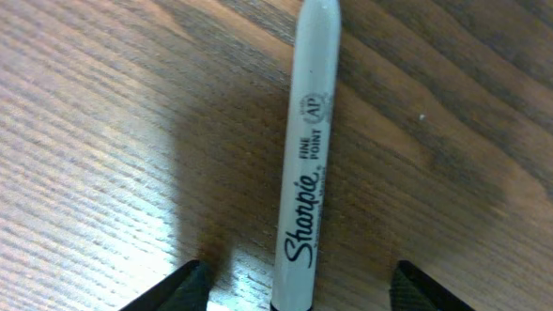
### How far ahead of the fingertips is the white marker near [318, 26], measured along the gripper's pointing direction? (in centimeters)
1.0 centimetres.

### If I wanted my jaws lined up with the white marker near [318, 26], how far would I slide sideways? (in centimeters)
Right by 0.6 centimetres.

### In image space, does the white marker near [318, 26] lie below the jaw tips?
No.

